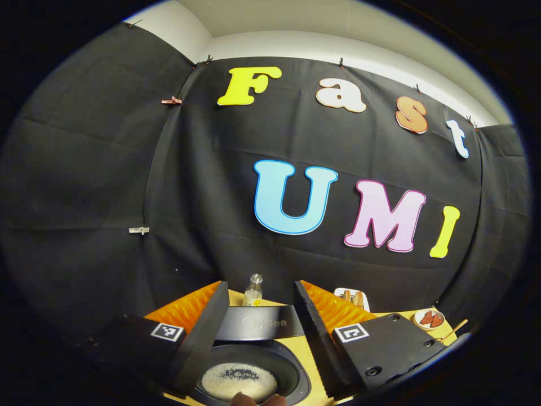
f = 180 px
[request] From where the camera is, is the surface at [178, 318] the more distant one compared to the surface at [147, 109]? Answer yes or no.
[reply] No
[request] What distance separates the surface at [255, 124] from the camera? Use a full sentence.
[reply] From the viewpoint of this photo, the surface at [255, 124] is 72.7 cm away.
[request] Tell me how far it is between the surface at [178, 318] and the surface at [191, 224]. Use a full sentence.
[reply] distance from the surface at [178, 318] to the surface at [191, 224] is roughly 72.6 cm
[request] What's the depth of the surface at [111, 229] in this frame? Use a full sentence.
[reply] The range from the camera to the surface at [111, 229] is 52.0 cm.
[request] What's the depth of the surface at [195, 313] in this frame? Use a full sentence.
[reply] The distance between the camera and the surface at [195, 313] comes out to 9.0 cm.
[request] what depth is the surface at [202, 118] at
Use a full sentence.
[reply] The z-distance from the camera to the surface at [202, 118] is 76.1 cm.
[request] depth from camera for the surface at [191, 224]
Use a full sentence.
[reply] The range from the camera to the surface at [191, 224] is 74.5 cm.
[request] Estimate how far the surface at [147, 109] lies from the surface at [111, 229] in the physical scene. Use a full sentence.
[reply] Going straight from the surface at [111, 229] to the surface at [147, 109] covers 62.9 cm.
